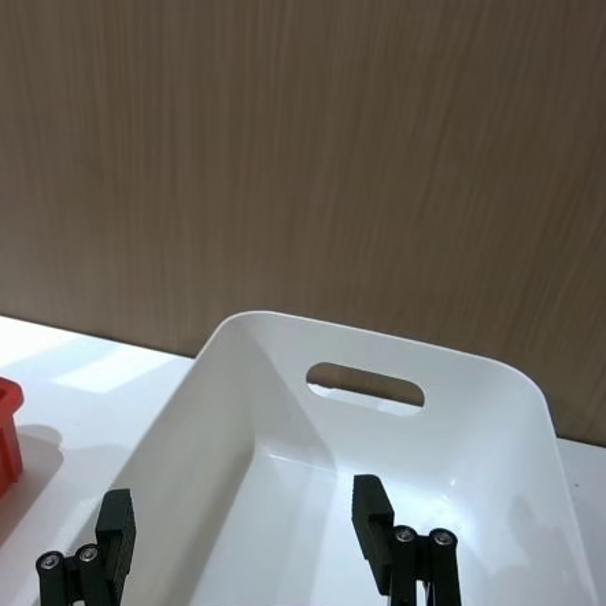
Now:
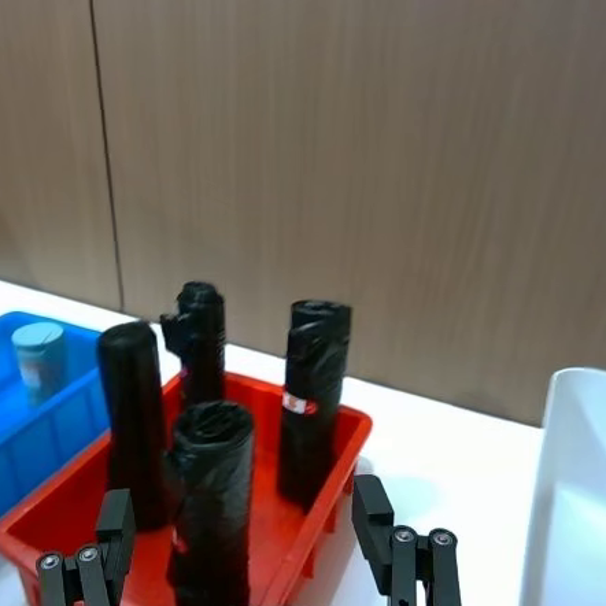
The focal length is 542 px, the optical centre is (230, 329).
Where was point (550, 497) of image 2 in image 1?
[250, 453]
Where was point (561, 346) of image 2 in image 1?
[272, 281]
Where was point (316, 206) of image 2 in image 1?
out of view
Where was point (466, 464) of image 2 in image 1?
hidden
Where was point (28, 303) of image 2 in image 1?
out of view
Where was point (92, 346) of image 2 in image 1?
out of view
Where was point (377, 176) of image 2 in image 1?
[45, 82]
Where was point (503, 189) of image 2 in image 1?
[182, 97]
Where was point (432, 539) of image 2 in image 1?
on the gripper
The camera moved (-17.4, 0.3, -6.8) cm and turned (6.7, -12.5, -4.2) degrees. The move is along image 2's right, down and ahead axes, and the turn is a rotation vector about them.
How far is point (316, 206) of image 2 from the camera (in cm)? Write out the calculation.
In image 1: out of view, so can't triangulate
Depth ≈ 55.4 cm
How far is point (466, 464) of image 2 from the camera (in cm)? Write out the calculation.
In image 1: hidden, so can't triangulate
Depth ≈ 48.6 cm
